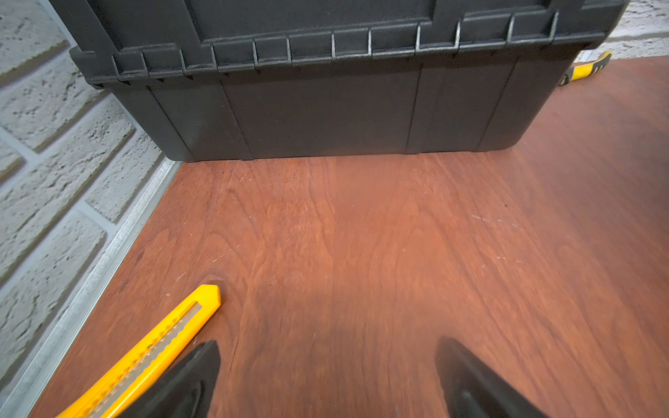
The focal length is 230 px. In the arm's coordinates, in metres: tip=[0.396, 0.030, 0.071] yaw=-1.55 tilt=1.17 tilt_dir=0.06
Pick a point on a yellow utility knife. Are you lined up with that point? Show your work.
Yellow utility knife: at (147, 360)
Spot straight below the gripper: (342, 376)
Gap right in the image ≈ -0.122 m
Gap up in the image ≈ 0.007 m
Image right, in the arm's axes = (cos(yaw), sin(yaw)) = (cos(-1.55), sin(-1.55)) = (0.021, -1.000)
Image up, in the arm's axes = (-sin(yaw), cos(yaw)) = (1.000, 0.021)
Move = gap right × image right + gap up × image up = -0.122 × (0.021, -1.000) + 0.007 × (1.000, 0.021) = (0.004, 0.122) m
Target = tip + move = (0.396, 0.030) + (0.004, 0.122) = (0.400, 0.152) m
Distance to move = √(0.004² + 0.122²) = 0.122 m
Lined up (within 0.02 m)? 0.122 ≥ 0.02, so no
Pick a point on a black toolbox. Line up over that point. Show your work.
Black toolbox: at (238, 79)
Spot straight below the gripper: (342, 376)
Gap right in the image ≈ -0.073 m
Gap up in the image ≈ 0.187 m
Image right, in the arm's axes = (cos(yaw), sin(yaw)) = (cos(-1.55), sin(-1.55)) = (0.021, -1.000)
Image up, in the arm's axes = (-sin(yaw), cos(yaw)) = (1.000, 0.021)
Move = gap right × image right + gap up × image up = -0.073 × (0.021, -1.000) + 0.187 × (1.000, 0.021) = (0.185, 0.077) m
Target = tip + move = (0.396, 0.030) + (0.185, 0.077) = (0.581, 0.107) m
Distance to move = √(0.185² + 0.077²) = 0.200 m
Lined up before the move (within 0.02 m)? 0.200 ≥ 0.02, so no
